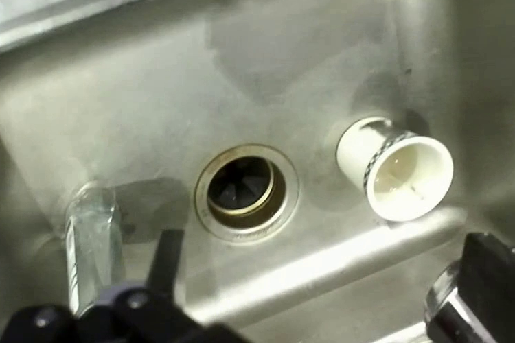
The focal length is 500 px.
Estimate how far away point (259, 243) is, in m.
0.564
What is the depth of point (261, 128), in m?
0.510
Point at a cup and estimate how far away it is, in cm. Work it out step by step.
Location: (399, 168)
Endpoints: (337, 150), (446, 194)
Span in the image = sqrt((446 - 337)^2 + (194 - 150)^2) = 118 px
Actual span: about 11.5 cm
Depth = focal length * actual span / span in the image = 500 * 11.5 / 118 = 48.7 cm
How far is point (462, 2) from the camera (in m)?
0.464
